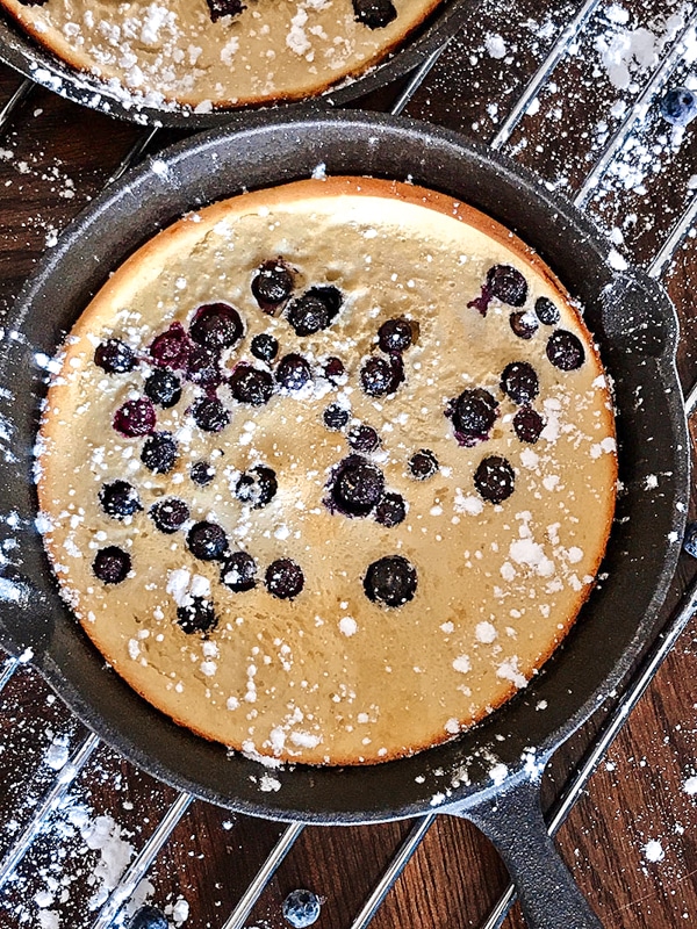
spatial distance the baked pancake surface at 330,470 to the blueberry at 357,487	0.9 centimeters
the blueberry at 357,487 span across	1.6 centimeters
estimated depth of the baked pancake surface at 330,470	40.1 centimeters
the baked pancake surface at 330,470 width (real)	15.4 centimeters
